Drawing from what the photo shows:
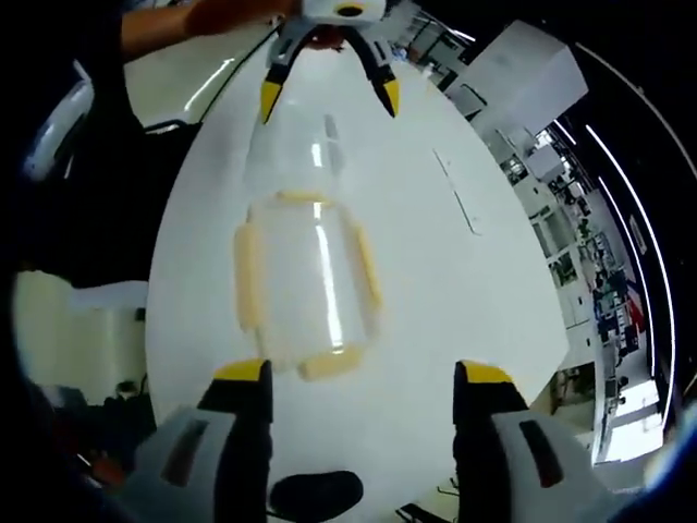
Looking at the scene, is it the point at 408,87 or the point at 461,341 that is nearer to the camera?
the point at 461,341

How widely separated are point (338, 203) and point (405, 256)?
12.9cm

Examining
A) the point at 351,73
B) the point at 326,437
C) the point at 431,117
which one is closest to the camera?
the point at 326,437

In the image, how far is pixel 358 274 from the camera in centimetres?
29.2

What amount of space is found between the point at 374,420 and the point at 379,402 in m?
0.02

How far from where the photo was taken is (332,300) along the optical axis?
0.26m

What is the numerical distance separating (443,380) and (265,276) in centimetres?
27.5

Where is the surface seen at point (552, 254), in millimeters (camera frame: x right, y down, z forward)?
(1802, -96, 1598)

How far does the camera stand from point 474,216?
0.52 metres

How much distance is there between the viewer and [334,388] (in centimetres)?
21.9

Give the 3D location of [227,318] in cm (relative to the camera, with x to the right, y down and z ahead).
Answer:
(-13.4, 5.4, 19.9)

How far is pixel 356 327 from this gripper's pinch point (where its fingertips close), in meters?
0.14

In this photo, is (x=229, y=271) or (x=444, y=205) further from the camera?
(x=444, y=205)

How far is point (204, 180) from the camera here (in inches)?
9.45

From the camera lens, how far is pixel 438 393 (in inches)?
10.68

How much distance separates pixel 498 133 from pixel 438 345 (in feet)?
9.99

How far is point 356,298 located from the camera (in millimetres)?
277

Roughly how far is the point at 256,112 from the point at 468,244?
20.00 inches

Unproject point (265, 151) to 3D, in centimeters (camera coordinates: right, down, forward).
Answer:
(-14.8, -17.5, 30.5)

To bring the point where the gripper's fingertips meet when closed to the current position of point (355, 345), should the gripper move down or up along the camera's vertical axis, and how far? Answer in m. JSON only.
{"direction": "down", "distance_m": 0.037}

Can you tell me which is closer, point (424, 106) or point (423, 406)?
point (423, 406)

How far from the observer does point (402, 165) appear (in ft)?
1.51

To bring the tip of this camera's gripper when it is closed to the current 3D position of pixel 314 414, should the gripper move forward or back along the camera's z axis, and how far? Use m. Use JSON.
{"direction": "forward", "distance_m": 0.069}

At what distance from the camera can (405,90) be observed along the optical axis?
0.80 m

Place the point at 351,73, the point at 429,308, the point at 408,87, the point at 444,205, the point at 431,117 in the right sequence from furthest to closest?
1. the point at 408,87
2. the point at 431,117
3. the point at 351,73
4. the point at 444,205
5. the point at 429,308

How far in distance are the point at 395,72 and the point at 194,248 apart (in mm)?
1366

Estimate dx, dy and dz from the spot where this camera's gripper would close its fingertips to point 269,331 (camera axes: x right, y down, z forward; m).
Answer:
(-0.104, 0.013, 0.086)
